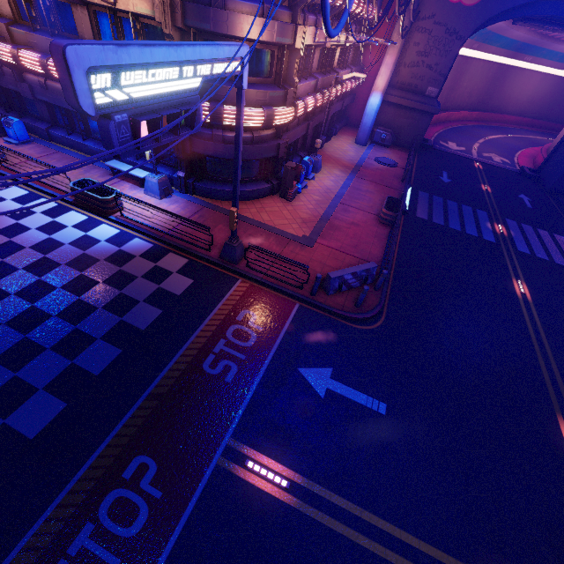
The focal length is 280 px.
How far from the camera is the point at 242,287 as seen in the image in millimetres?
11398

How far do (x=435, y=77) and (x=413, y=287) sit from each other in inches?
914

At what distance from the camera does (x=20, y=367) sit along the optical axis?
25.8 ft

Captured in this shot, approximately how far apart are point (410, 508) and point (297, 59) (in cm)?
1708

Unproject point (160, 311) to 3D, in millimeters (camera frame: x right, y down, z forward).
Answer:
(-4273, 1041, 9945)

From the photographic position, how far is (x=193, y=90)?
6.29 m

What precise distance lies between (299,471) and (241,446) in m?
1.60

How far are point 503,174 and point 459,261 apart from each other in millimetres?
20334

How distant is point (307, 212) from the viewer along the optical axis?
16172 mm

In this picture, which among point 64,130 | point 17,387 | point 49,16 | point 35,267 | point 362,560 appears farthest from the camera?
point 64,130

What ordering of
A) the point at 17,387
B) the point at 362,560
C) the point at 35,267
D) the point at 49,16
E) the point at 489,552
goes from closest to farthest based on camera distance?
the point at 362,560, the point at 489,552, the point at 17,387, the point at 35,267, the point at 49,16

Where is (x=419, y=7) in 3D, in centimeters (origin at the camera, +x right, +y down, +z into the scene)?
(1115, -2233, 2294)

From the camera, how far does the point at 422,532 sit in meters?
6.64

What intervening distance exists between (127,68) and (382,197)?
17489 millimetres

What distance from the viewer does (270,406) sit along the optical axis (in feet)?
26.8

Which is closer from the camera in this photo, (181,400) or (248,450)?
(248,450)

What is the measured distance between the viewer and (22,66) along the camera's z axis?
45.7 feet

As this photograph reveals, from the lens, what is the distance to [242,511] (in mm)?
6398

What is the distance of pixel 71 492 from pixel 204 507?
291 centimetres

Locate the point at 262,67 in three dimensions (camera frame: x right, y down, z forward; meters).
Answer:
(-0.89, -9.59, 12.61)

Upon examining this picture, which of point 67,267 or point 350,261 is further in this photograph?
point 350,261

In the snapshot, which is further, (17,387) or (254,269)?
(254,269)

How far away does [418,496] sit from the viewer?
282 inches
